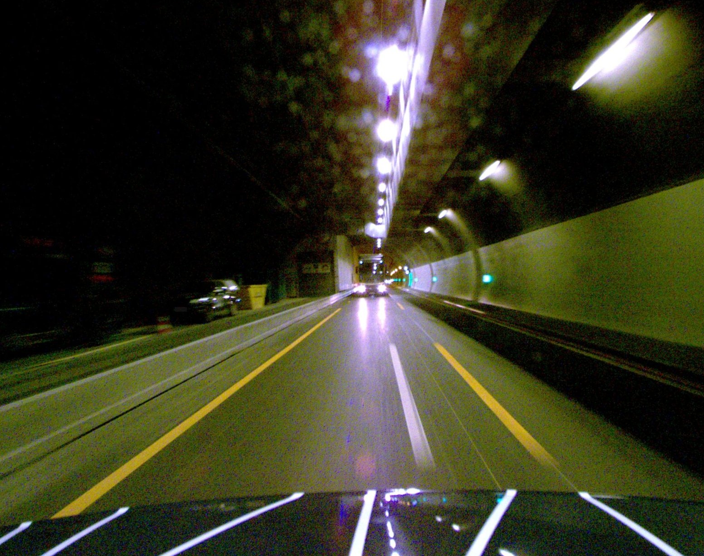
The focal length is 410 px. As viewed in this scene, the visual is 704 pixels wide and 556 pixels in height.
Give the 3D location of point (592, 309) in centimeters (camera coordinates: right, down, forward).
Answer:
(651, 84, 1087)

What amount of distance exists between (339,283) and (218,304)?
2699cm

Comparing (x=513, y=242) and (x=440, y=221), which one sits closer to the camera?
(x=513, y=242)

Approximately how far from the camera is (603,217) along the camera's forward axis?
10148 mm

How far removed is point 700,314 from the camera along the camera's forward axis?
283 inches

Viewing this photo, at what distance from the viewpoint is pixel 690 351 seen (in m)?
7.22

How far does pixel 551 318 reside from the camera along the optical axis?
13194mm

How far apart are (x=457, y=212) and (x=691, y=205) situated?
48.7 feet

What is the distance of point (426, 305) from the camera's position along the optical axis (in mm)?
24113

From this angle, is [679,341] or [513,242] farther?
[513,242]

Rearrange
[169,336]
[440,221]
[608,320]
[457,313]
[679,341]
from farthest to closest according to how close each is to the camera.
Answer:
1. [440,221]
2. [457,313]
3. [169,336]
4. [608,320]
5. [679,341]

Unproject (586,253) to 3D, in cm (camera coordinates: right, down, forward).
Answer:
(659, -69, 1134)

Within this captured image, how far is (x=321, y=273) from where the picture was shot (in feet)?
149

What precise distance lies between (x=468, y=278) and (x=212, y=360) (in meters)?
21.2

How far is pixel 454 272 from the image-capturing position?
31.5 meters

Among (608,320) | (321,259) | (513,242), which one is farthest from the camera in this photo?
(321,259)

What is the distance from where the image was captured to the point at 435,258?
39513mm

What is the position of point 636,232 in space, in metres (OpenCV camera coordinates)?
(6.43, -1.02, 9.07)

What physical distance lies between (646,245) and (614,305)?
1.80 metres

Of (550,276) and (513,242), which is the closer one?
(550,276)

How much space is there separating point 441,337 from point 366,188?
18999 mm

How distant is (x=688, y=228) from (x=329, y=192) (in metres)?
24.4

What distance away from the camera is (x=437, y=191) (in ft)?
70.3
